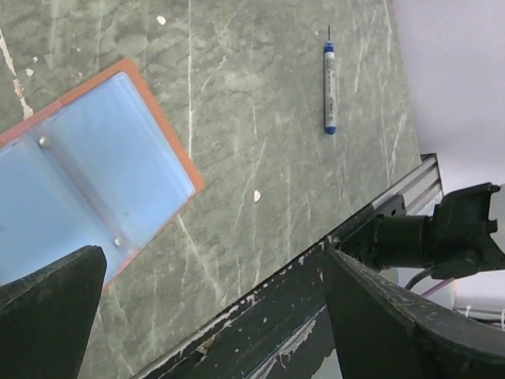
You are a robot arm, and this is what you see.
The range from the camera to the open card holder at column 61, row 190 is 0.23 meters.
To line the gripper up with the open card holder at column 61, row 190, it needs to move 0.10 meters to the left.
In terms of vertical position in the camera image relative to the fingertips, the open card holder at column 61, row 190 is further up.
